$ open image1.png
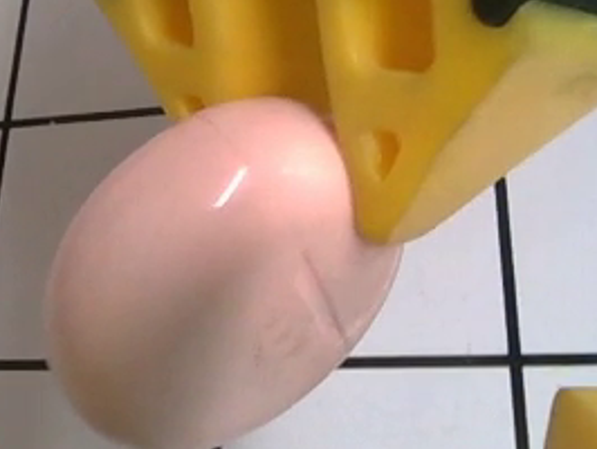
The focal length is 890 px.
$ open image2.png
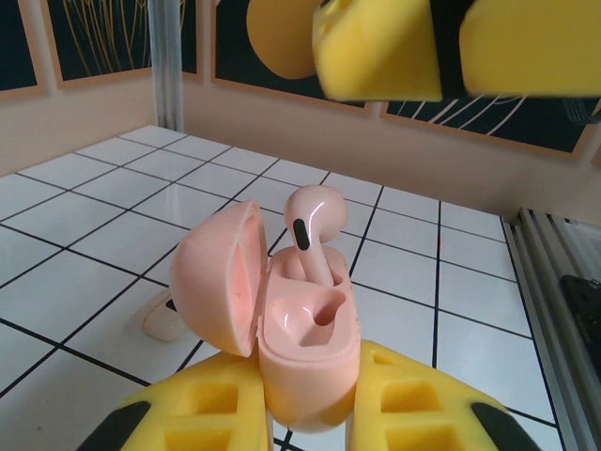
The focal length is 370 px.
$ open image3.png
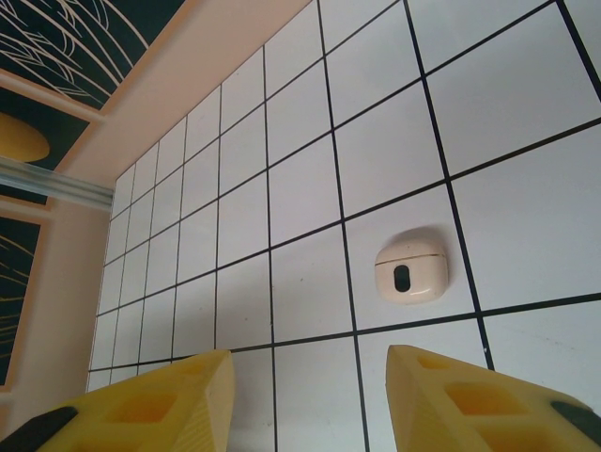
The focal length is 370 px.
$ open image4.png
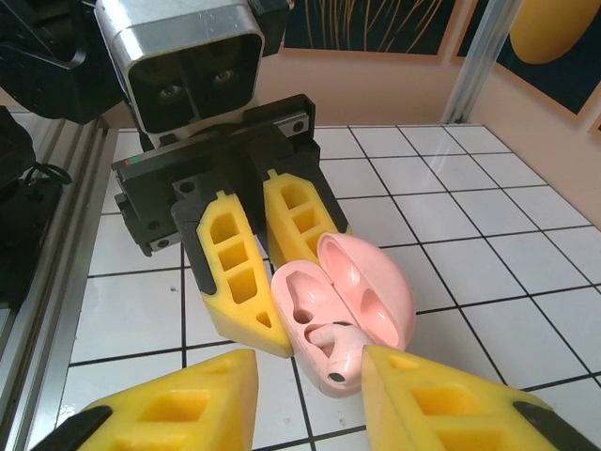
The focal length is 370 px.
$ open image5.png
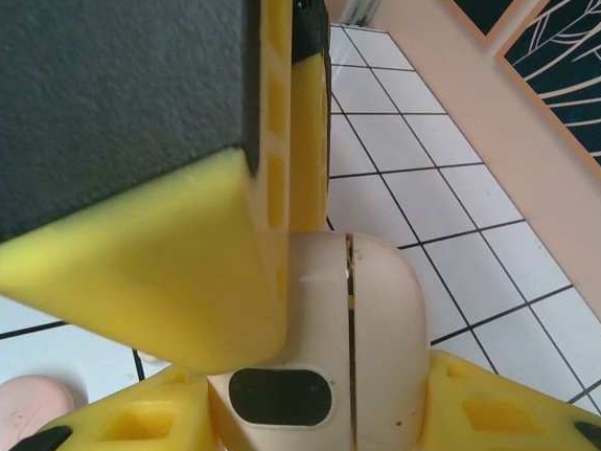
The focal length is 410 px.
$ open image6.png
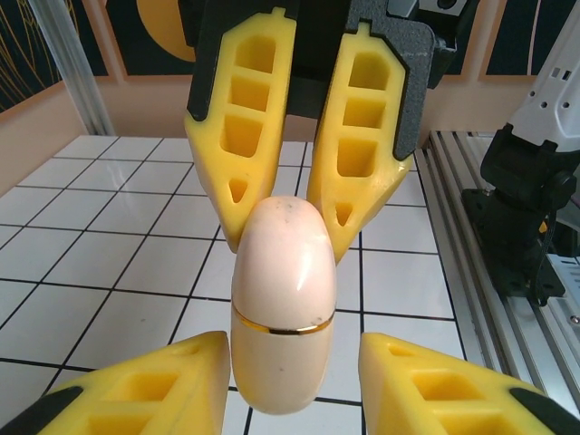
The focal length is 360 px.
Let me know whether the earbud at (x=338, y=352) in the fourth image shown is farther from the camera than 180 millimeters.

no

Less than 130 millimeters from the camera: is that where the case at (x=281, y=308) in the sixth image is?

yes

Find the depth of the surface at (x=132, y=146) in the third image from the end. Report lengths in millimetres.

roughly 572 millimeters

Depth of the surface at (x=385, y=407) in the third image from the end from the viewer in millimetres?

roughly 68 millimeters

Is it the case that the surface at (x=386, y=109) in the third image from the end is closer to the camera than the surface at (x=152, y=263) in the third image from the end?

no

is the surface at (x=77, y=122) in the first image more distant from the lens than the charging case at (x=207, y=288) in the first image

yes

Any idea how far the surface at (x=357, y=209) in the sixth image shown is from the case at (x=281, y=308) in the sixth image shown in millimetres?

roughly 40 millimeters

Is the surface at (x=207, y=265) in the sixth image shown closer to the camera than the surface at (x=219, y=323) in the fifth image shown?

no

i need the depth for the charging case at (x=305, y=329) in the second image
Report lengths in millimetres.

roughly 80 millimeters

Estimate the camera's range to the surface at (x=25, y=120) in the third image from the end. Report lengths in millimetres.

roughly 586 millimeters

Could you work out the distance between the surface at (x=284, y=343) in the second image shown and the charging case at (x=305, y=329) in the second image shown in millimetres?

roughly 11 millimeters

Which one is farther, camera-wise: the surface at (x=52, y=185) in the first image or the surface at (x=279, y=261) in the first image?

the surface at (x=52, y=185) in the first image

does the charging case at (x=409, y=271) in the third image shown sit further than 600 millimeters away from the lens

no

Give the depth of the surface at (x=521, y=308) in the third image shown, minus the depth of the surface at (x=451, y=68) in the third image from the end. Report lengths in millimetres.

-528 millimeters

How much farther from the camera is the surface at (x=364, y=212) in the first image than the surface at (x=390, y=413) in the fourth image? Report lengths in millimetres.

39 millimeters

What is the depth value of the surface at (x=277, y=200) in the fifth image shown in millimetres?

roughly 64 millimeters

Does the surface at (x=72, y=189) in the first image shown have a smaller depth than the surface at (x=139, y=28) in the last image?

yes

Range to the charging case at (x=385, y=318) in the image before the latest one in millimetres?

roughly 70 millimeters

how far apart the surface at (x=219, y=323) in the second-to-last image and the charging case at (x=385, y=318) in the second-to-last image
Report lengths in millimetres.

roughly 28 millimeters

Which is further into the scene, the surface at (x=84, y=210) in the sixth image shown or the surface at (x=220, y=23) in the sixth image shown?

the surface at (x=84, y=210) in the sixth image shown

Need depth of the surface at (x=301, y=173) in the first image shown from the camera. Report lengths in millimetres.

roughly 98 millimeters

